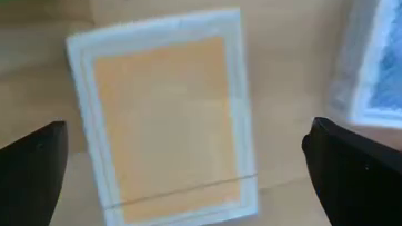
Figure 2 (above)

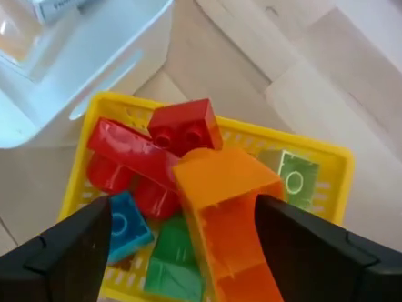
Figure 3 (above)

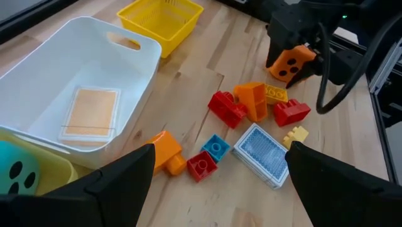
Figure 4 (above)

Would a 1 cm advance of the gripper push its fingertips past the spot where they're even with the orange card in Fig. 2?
no

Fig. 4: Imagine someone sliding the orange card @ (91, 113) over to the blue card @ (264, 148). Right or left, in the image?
right

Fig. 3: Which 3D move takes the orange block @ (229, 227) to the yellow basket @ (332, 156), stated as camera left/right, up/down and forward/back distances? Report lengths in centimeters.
7.1 cm to the right, 2.5 cm up and 6.1 cm forward

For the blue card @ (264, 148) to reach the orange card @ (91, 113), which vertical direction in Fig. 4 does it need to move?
up

